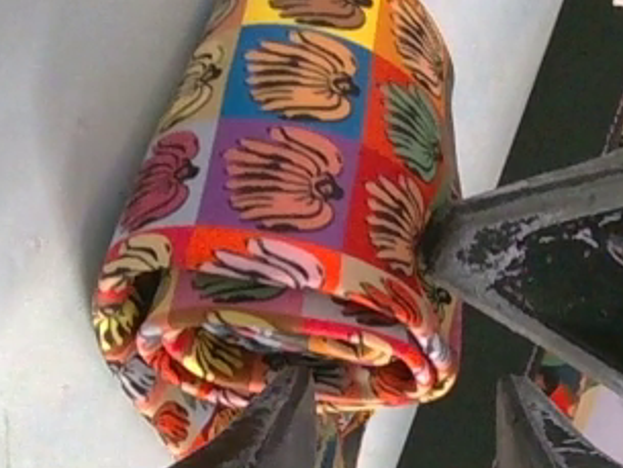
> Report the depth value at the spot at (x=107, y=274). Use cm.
About 14.6 centimetres
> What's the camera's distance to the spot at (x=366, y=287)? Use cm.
About 14.0 centimetres
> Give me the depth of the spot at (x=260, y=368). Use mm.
About 183 millimetres
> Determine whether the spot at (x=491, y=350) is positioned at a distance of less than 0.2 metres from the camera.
No
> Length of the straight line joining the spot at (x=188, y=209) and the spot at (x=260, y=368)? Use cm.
About 5.3 centimetres
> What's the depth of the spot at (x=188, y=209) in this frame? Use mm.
About 141 millimetres
